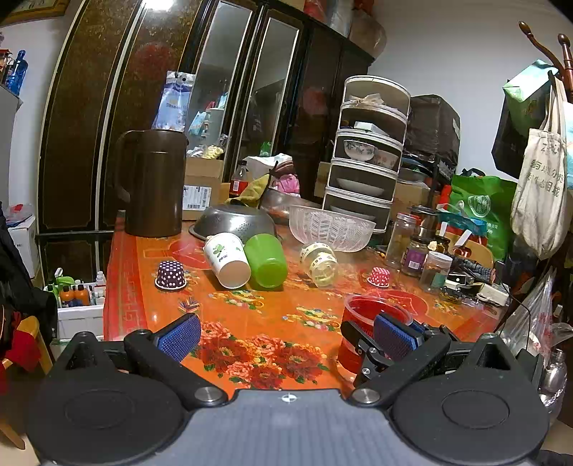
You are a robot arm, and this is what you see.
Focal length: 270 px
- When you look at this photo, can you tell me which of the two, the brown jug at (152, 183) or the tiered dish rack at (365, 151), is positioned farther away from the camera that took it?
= tiered dish rack
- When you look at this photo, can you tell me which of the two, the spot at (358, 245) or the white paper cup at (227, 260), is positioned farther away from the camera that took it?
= spot at (358, 245)
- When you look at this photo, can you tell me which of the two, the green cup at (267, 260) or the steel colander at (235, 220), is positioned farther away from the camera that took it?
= steel colander
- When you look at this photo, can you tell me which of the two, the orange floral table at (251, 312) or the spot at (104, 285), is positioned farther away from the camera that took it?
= spot at (104, 285)
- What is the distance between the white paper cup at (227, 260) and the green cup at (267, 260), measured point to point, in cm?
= 6.3
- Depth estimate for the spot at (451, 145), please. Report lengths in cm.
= 108.2
